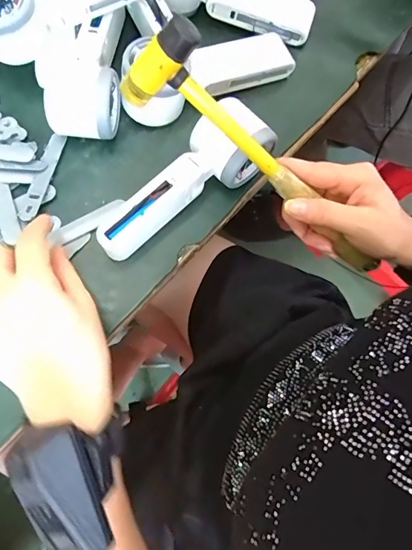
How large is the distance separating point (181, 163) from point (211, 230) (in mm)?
68

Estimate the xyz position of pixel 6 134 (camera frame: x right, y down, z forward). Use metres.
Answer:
(-0.176, -0.123, 0.356)

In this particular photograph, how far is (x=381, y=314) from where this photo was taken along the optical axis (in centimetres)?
26.0

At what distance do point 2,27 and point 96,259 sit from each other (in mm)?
203

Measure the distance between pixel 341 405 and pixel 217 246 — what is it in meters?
0.350

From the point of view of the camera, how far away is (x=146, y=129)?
0.381 metres

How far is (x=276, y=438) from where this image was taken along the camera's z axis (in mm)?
243

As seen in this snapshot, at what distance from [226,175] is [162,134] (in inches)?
3.35

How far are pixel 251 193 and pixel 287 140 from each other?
107 millimetres

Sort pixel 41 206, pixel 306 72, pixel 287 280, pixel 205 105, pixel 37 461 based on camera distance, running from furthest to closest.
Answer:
pixel 287 280
pixel 306 72
pixel 41 206
pixel 205 105
pixel 37 461

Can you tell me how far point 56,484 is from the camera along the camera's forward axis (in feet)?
0.666

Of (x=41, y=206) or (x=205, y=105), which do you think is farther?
(x=41, y=206)

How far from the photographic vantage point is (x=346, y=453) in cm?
20.7

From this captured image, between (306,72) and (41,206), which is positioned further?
(306,72)

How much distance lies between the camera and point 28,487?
0.649 feet

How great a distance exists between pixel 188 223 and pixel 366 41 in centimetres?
27.6

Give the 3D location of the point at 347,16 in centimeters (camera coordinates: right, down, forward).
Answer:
(14.9, -27.3, 43.4)

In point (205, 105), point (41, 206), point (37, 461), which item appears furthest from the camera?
point (41, 206)

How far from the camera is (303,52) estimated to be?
1.370 ft

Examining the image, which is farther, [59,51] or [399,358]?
[59,51]

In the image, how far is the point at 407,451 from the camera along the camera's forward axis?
197 millimetres

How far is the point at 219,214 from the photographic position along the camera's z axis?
0.369m

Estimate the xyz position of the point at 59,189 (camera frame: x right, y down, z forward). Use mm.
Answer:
(-129, -75, 361)
